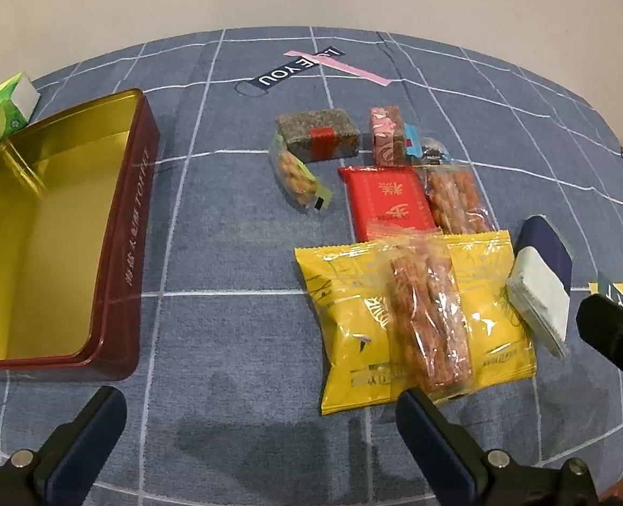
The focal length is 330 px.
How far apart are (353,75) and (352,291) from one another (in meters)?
0.280

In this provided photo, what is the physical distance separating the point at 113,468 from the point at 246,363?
0.344ft

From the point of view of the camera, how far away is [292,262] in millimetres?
211

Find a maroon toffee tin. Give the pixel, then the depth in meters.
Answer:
[31, 263], 0.196 meters

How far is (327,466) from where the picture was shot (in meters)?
0.148

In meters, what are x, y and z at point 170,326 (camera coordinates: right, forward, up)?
(-0.085, 0.183, -0.044)

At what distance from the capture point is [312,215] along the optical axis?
232mm

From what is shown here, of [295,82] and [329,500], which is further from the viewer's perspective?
[295,82]

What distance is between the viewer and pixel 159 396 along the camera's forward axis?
6.31 inches

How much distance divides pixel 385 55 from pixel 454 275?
1.123 ft

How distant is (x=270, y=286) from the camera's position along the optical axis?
201mm

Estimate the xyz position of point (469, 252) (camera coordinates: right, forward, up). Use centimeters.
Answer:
(10.5, 20.0, 0.3)

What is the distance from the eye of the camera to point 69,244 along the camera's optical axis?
20.8cm

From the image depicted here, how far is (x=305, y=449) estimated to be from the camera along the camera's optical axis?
15.3 cm

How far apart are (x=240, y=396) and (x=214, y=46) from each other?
431 millimetres

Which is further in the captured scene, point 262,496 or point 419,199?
point 419,199

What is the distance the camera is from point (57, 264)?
198 millimetres

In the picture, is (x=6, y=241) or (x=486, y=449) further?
(x=6, y=241)
